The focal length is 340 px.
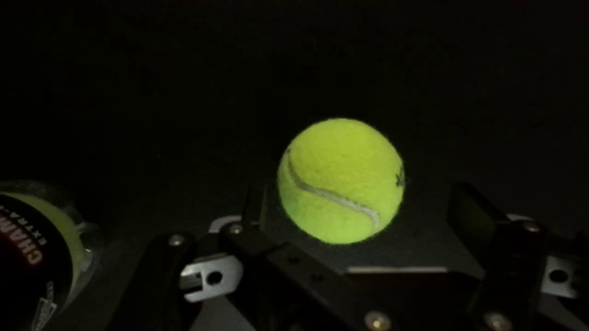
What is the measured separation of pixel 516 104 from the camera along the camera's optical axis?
23.2cm

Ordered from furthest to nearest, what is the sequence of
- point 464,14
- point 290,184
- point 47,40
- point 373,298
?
point 464,14 → point 47,40 → point 290,184 → point 373,298

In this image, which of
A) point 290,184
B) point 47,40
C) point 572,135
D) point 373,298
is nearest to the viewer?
point 373,298

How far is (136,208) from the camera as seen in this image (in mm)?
209

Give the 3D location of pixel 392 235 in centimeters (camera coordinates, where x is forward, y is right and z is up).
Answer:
(23.5, 6.7, -4.8)

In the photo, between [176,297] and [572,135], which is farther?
[572,135]

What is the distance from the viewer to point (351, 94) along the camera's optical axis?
0.710 ft

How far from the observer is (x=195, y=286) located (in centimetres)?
11.2

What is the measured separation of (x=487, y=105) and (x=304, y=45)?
0.432ft

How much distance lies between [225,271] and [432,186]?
0.555 feet

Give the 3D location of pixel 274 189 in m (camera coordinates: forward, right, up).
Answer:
(0.219, -0.014, -0.015)

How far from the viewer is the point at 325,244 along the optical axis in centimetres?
22.9

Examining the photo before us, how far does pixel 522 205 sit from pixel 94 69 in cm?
29.6

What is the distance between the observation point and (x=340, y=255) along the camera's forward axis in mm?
232

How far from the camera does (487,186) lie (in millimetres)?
239

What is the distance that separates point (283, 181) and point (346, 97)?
0.080 meters

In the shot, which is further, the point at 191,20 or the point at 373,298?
the point at 191,20

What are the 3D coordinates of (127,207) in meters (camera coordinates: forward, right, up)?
(0.208, -0.104, -0.025)

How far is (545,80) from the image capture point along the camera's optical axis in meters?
0.233

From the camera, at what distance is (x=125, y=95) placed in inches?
7.83

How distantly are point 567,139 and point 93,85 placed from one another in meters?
0.316

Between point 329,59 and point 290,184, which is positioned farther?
point 329,59

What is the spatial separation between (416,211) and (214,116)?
0.492 ft
